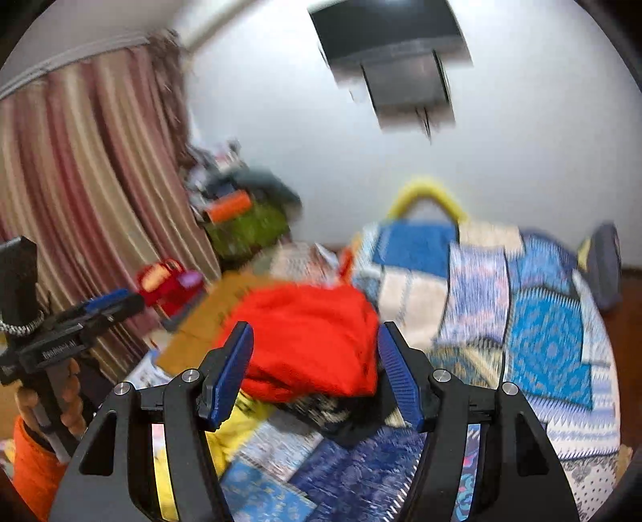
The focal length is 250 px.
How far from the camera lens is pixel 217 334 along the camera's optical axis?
2.418 ft

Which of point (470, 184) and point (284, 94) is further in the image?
point (284, 94)

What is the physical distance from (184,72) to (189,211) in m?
1.309

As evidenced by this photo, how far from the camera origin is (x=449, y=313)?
520 millimetres

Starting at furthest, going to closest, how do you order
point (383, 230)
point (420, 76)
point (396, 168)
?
point (396, 168) → point (420, 76) → point (383, 230)

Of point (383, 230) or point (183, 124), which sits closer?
point (383, 230)

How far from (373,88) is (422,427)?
1.372m

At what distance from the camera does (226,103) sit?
1534mm

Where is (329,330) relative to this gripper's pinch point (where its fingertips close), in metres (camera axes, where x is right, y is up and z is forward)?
(0.022, -0.058, 0.222)

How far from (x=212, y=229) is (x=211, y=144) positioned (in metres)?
0.829

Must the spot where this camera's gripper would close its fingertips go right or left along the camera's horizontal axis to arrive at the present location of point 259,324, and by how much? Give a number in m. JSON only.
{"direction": "left", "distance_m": 0.085}

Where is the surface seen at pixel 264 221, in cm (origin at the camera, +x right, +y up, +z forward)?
(-33.6, 31.1, 167.3)

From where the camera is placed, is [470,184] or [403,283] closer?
[403,283]

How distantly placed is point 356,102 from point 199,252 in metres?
1.474

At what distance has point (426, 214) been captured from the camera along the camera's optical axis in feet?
4.426

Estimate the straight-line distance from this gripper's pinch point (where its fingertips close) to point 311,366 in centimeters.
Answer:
18.1

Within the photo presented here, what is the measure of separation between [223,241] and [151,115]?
1.191m

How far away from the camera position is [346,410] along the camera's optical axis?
1.183 ft

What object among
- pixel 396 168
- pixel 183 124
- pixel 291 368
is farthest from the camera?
pixel 183 124

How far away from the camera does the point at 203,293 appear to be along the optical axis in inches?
45.53

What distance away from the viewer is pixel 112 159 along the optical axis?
114.2 centimetres

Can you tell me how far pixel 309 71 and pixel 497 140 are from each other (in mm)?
1127

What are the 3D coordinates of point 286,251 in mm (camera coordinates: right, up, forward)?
(-127, 67, 1183)

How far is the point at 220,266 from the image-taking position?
186.8 cm

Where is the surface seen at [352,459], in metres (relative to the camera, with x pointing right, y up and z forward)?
(0.062, -0.304, 0.297)

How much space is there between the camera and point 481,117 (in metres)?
0.858

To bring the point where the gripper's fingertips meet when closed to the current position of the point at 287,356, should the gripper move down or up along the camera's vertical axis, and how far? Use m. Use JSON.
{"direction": "down", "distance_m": 0.078}
